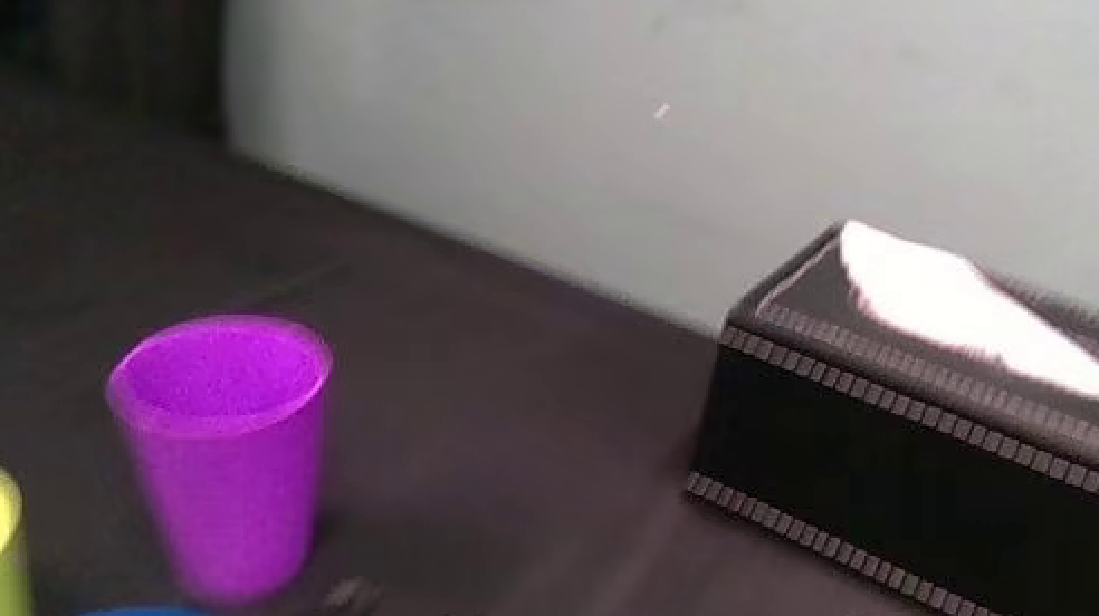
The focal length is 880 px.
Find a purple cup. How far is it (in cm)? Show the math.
Pixel: (220, 396)
Endpoints: (197, 596), (225, 316)
Span in pixels = sqrt((225 - 197)^2 + (596 - 316)^2) = 281 px
True span: about 9.9 cm
Depth = focal length * true span / span in pixels = 880 * 9.9 / 281 = 31.0 cm
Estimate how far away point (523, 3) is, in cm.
79.0
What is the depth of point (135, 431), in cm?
26.8
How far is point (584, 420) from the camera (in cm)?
42.8
